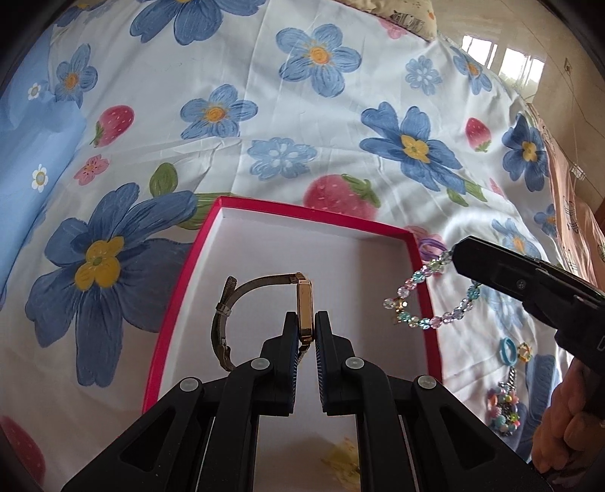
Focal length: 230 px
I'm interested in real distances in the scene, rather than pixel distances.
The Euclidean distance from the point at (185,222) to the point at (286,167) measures 0.182 meters.
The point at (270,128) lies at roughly 0.377 meters from the camera.
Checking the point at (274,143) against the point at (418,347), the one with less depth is the point at (418,347).
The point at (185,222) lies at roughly 0.242 meters from the camera.
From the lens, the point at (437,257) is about 0.269 meters away.
